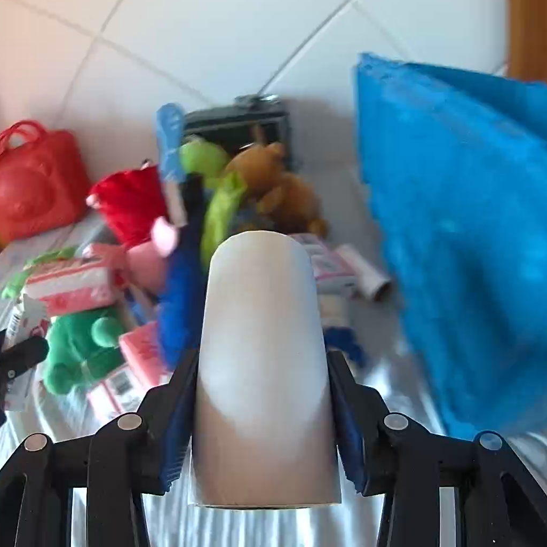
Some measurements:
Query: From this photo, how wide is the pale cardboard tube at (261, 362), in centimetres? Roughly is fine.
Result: Somewhere near 4cm.
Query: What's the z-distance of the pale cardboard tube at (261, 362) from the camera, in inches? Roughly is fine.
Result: Its depth is about 4in.
